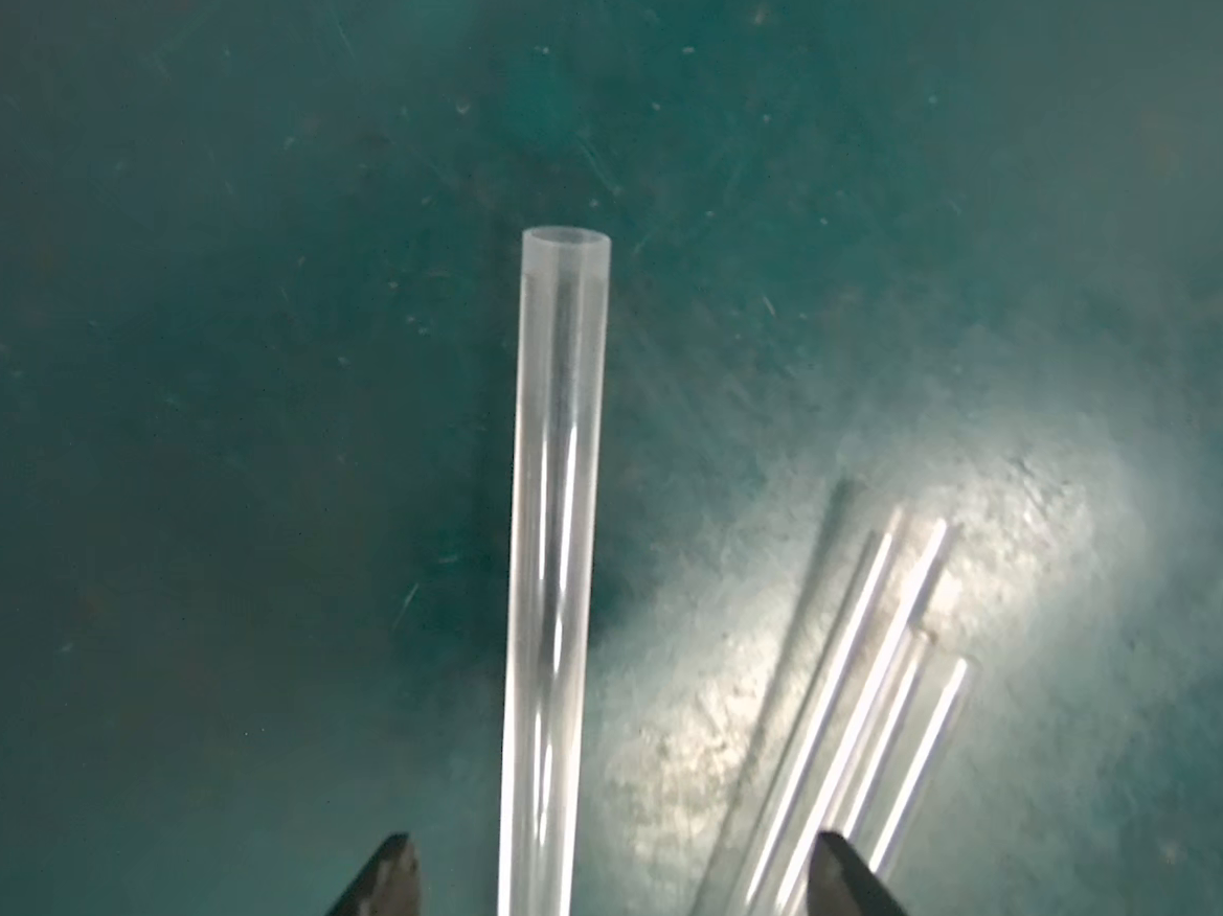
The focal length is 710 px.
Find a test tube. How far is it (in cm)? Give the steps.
Pixel: (563, 301)
Edge pixels: (507, 649), (584, 652)
Size in the image = sqrt((584 - 507)^2 + (652 - 649)^2) = 77 px
Real size ≈ 1.5 cm
Depth = focal length * real size / size in the image = 710 * 1.5 / 77 = 13.8 cm
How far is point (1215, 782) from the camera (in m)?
0.164
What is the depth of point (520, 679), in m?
0.140
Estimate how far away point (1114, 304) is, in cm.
14.6
